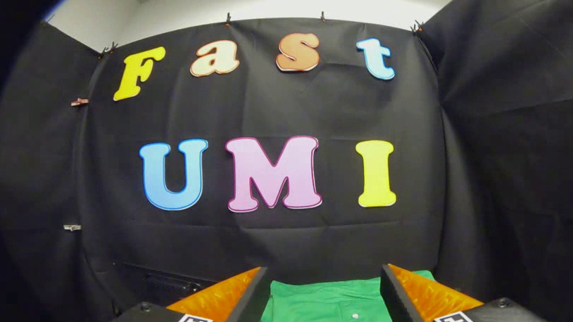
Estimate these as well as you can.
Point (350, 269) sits 80.1 centimetres from the camera.
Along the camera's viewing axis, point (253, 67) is 94.8 centimetres out.
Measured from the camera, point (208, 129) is 89.6 centimetres away.
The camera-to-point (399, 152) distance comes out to 88.7 centimetres.
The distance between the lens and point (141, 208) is 82.6 centimetres.
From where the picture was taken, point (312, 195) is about 86.2 centimetres away.
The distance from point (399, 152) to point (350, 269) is 60.1 centimetres.
